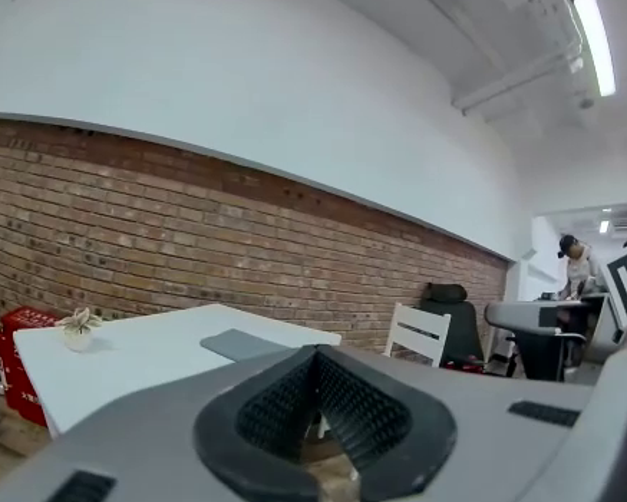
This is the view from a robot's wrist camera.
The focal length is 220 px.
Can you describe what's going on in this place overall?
It's an indoor room with a long brick wall under a smooth white upper wall, seen through a wide, tilted view past a dark gripper. A white table with a small potted decoration stands on the left, with chairs further along the wall. On the far right, a person in a dark cap is near some equipment under bright ceiling lights.
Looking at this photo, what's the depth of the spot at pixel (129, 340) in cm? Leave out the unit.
42.4
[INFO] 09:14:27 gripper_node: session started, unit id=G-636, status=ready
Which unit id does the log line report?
G-636
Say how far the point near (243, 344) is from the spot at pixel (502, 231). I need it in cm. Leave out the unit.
288.6
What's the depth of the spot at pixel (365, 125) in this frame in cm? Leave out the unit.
117.8
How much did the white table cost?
The photo can't tell me that.
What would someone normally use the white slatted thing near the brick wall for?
Sitting on.
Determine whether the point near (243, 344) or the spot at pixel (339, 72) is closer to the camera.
point near (243, 344)
